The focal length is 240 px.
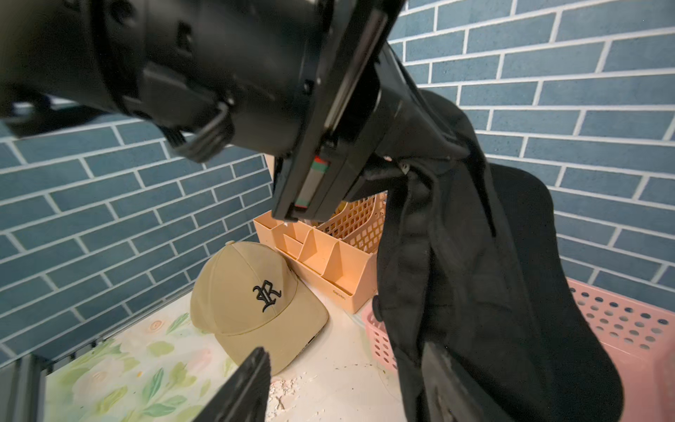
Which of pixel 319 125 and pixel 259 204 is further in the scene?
pixel 259 204

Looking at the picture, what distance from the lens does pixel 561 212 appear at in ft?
1.432

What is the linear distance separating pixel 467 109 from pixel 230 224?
0.634m

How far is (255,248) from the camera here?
0.454 m

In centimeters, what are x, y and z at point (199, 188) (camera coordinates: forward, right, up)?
(58.5, -34.9, 7.0)

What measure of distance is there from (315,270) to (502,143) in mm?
441

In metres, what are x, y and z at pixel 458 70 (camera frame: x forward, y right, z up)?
(0.444, 0.222, 0.260)

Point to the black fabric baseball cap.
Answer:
(475,292)

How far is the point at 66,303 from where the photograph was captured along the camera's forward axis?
1.510ft

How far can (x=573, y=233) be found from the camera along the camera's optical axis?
435mm

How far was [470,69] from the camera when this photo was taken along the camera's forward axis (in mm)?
433

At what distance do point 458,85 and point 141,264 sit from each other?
2.496ft

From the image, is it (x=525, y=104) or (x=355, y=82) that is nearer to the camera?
(x=355, y=82)

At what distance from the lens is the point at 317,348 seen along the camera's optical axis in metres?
0.400

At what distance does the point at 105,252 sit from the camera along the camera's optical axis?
485mm

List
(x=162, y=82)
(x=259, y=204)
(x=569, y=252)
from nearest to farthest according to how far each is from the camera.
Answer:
(x=162, y=82), (x=569, y=252), (x=259, y=204)

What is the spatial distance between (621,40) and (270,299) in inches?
24.33

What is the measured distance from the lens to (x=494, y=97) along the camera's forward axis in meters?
0.426
